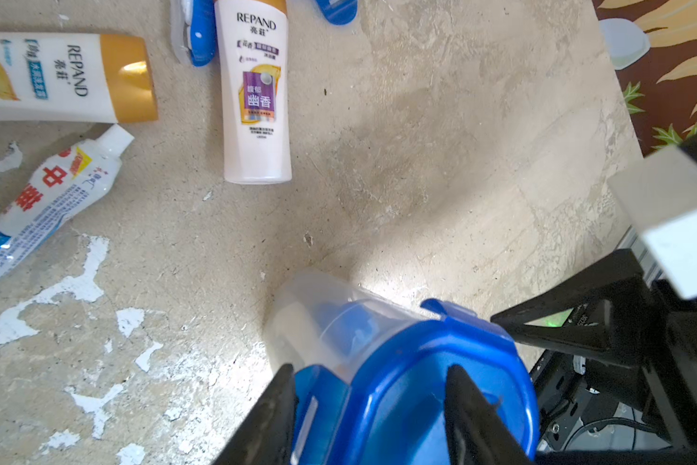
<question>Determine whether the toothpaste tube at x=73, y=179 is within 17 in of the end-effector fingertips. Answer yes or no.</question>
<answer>yes</answer>
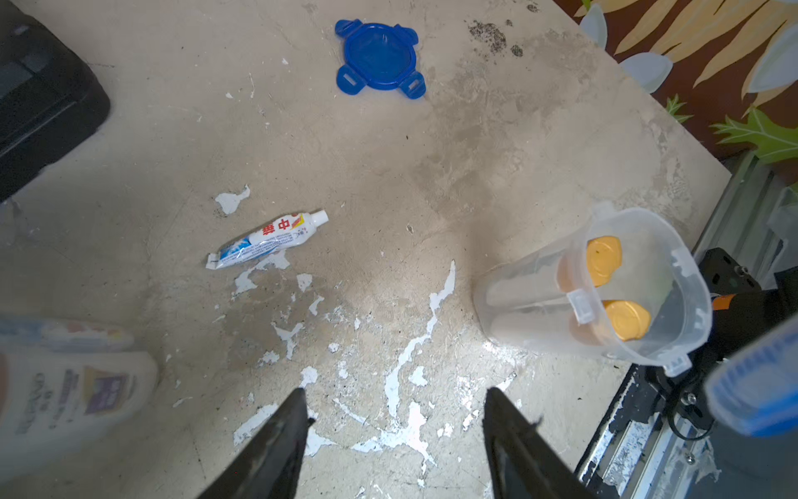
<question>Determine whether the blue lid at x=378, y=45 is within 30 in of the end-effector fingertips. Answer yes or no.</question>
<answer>yes</answer>
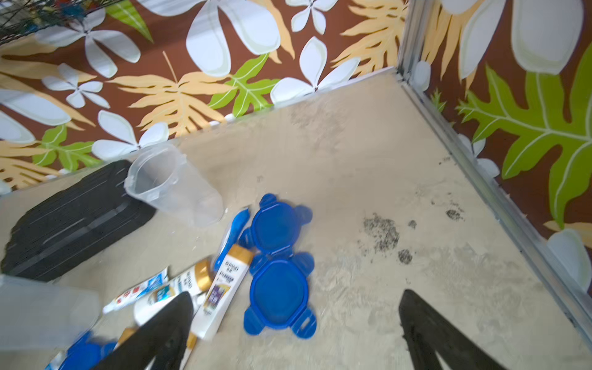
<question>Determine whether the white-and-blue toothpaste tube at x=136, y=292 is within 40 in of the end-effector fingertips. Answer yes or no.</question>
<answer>yes</answer>
